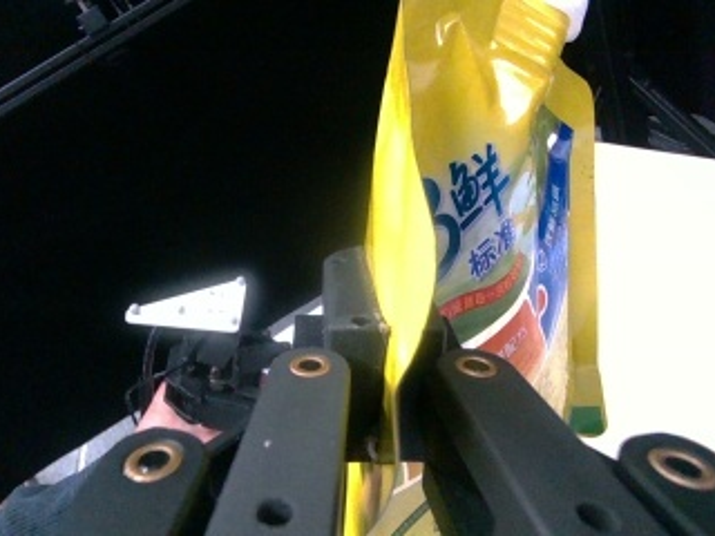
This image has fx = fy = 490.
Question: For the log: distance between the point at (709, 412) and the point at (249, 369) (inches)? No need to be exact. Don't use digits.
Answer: Twelve inches

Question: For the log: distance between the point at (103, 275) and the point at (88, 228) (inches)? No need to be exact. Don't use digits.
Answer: Four inches

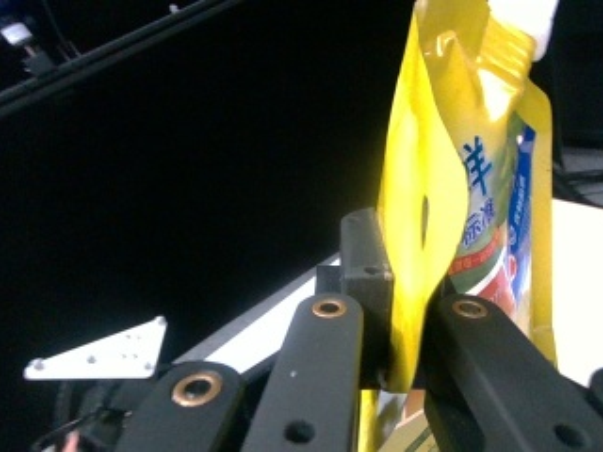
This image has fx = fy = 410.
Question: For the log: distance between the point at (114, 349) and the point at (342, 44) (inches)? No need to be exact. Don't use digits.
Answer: Thirty-eight inches

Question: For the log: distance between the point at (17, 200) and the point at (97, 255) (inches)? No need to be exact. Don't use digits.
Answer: Seven inches

